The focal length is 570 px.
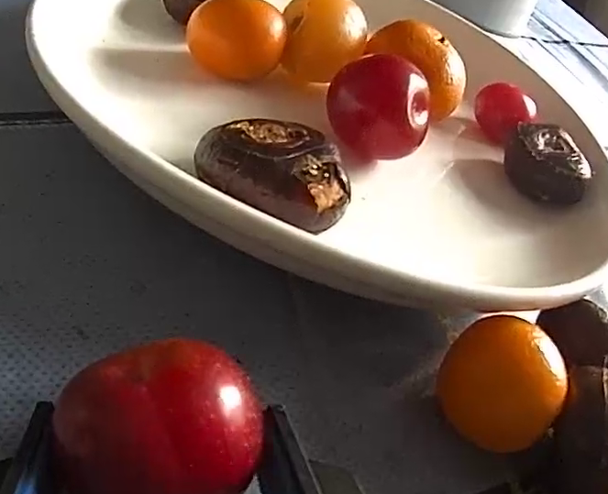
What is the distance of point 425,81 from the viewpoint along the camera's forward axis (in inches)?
7.85

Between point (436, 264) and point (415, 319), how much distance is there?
2.1cm

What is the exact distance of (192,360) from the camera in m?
0.10

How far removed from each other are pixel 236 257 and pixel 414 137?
80 millimetres

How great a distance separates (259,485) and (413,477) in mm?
48

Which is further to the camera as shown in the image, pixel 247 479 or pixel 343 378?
pixel 343 378

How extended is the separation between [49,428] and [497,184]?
0.20 metres

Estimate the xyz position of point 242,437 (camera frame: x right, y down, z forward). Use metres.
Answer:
(-0.011, 0.035, 0.101)

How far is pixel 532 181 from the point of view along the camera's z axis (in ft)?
0.75

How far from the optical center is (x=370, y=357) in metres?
0.16

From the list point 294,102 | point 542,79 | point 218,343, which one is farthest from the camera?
point 542,79

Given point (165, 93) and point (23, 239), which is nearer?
point (23, 239)

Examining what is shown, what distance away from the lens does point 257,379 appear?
0.469 feet

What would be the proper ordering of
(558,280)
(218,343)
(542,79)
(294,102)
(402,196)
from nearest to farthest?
(218,343) < (558,280) < (402,196) < (294,102) < (542,79)

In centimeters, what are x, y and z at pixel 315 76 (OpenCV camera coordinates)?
(0.7, -7.1, 22.9)

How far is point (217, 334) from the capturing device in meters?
0.15

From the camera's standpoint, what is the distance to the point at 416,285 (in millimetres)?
131

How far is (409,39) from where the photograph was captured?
219 millimetres

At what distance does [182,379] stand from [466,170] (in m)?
0.17

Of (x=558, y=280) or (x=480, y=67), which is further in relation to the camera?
(x=480, y=67)

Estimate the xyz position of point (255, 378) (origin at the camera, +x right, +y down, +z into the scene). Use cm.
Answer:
(-1.2, 3.4, 14.3)

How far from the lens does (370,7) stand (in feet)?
1.02

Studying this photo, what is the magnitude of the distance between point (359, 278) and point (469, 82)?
214 mm
